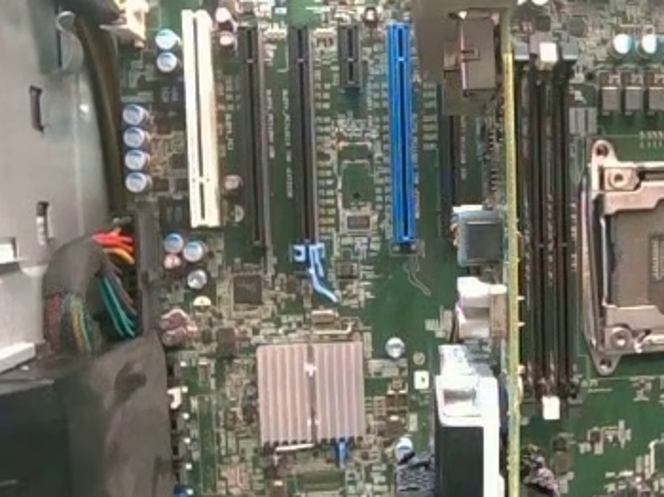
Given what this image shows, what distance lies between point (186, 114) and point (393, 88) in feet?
0.278

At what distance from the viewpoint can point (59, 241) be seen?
10.93 inches

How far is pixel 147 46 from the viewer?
32.1cm

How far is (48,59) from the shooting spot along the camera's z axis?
0.276 m

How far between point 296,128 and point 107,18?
8.3 centimetres

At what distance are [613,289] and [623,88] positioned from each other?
87 millimetres

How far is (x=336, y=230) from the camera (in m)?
0.322

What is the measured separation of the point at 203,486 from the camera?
329 millimetres

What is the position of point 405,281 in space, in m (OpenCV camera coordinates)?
(0.032, 0.014, 0.321)

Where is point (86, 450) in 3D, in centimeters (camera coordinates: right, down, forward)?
(-7.0, 5.8, 22.5)

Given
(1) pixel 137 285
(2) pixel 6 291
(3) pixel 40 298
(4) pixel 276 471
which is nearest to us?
(2) pixel 6 291

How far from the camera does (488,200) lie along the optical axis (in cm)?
31.5

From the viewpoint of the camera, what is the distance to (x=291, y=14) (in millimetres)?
319

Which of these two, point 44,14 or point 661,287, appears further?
point 661,287

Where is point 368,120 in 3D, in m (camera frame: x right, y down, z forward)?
(0.016, -0.054, 0.319)

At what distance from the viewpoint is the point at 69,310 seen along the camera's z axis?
0.842ft

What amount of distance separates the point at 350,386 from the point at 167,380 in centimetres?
7.6

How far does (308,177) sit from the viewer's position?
0.320 metres

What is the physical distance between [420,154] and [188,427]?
152mm

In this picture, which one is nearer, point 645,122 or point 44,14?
point 44,14

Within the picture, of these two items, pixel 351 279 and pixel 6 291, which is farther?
pixel 351 279

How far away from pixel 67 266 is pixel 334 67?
13.4cm

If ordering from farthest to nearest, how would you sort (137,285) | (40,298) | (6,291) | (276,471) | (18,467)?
(276,471), (137,285), (40,298), (6,291), (18,467)
